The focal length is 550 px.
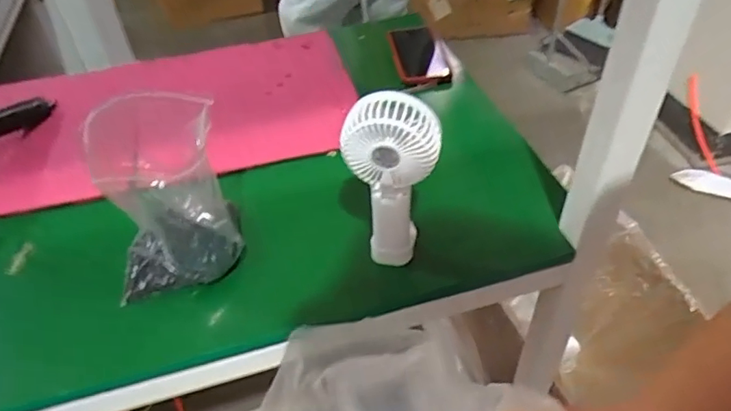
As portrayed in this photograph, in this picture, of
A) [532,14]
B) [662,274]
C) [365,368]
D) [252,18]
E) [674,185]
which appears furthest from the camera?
[252,18]

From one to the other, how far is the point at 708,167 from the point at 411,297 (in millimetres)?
1689

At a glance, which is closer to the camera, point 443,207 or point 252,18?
point 443,207

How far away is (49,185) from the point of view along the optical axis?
746 mm

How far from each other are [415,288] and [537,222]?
0.596ft

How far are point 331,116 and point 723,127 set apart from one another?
1.532 metres

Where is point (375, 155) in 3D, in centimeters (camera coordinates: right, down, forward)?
(0.9, -4.4, 47.8)

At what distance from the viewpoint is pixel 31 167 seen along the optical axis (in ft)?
2.446

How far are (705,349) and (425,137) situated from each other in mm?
252

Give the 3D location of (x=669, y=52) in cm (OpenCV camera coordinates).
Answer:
(23.9, -12.1, 43.3)

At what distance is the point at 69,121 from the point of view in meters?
0.817

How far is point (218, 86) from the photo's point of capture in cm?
84.9

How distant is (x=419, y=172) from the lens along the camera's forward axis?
49.1 cm

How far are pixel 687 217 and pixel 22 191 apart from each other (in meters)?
1.918

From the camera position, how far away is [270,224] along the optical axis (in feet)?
2.109

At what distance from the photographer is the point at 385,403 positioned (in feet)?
1.177

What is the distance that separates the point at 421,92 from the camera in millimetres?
825

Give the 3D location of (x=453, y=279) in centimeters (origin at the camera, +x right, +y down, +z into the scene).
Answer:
(9.5, 7.9, 59.0)

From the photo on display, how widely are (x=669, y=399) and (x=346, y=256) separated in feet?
1.199

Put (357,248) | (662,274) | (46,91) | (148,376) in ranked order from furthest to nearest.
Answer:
(662,274) > (46,91) > (357,248) > (148,376)

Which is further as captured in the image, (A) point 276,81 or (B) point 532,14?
(B) point 532,14

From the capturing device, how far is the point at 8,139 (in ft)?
2.449

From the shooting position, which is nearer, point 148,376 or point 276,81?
point 148,376
